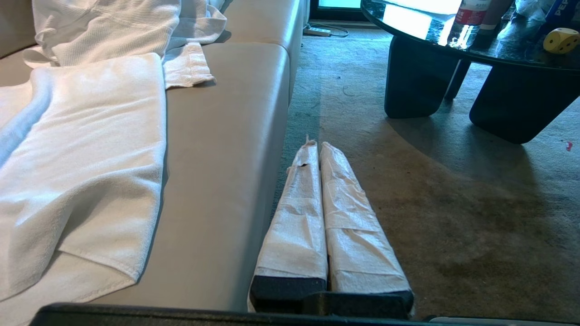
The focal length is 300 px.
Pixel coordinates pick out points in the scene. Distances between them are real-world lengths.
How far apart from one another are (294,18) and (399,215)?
29.25 inches

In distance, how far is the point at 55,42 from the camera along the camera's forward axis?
25.10 inches

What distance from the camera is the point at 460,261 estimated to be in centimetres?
80.3

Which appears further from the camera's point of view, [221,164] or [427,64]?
[427,64]

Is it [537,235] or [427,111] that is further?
[427,111]

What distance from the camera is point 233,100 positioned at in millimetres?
566

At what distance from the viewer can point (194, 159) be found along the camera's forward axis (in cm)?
44.6

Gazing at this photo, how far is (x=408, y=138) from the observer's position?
1.185m

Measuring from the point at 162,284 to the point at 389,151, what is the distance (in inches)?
38.48

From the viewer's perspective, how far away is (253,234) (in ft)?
1.313

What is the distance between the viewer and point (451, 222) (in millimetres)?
894

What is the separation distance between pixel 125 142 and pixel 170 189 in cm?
11.7

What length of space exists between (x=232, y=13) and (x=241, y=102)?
548mm

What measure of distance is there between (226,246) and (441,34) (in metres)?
0.842

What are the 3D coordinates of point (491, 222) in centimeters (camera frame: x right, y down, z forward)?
(61.6, 15.9, 89.4)

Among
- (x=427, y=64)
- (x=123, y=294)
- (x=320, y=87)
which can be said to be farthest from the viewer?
(x=320, y=87)

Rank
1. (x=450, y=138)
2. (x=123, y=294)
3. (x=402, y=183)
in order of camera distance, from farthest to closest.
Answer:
(x=450, y=138)
(x=402, y=183)
(x=123, y=294)

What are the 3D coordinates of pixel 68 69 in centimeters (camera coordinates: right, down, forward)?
(-45.9, -20.7, 59.8)

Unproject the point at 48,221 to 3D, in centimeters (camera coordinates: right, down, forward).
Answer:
(-27.6, 5.8, 33.1)

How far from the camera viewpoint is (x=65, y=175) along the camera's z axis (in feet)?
1.311

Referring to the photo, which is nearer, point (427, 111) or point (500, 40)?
point (500, 40)

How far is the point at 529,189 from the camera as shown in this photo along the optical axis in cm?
99.3
